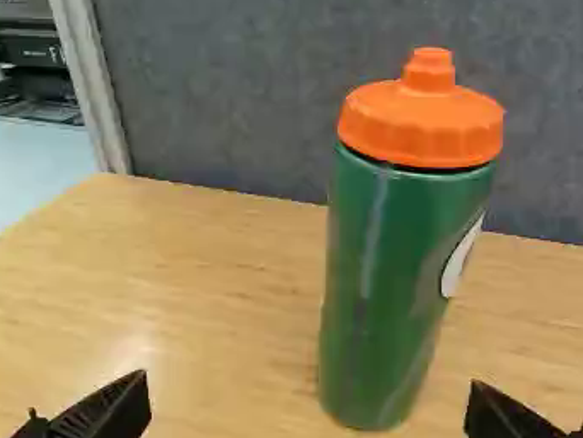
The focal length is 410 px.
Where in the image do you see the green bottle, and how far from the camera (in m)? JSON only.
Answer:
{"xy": [392, 278], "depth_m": 0.186}

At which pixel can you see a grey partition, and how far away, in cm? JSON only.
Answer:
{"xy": [565, 57], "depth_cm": 40.3}

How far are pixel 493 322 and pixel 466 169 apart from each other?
0.24m

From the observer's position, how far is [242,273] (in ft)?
1.32

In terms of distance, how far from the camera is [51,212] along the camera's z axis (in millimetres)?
499

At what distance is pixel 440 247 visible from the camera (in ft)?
0.58

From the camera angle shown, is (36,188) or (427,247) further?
(36,188)

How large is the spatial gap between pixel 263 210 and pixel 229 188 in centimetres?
9.0

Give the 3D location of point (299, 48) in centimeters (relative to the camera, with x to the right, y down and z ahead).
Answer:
(0.9, -17.7, 47.1)

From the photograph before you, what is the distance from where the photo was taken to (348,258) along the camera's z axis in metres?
0.20

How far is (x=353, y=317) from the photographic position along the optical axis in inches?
8.23

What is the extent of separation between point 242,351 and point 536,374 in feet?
0.76

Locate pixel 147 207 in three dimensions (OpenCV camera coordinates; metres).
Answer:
(-0.176, -0.012, 0.514)

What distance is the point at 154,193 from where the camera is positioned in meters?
0.55

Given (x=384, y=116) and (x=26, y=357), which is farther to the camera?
(x=26, y=357)

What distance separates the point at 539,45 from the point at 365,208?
343 millimetres

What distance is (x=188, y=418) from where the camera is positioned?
0.855ft

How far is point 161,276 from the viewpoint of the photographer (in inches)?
15.58

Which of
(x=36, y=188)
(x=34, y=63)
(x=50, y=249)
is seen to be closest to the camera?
(x=50, y=249)
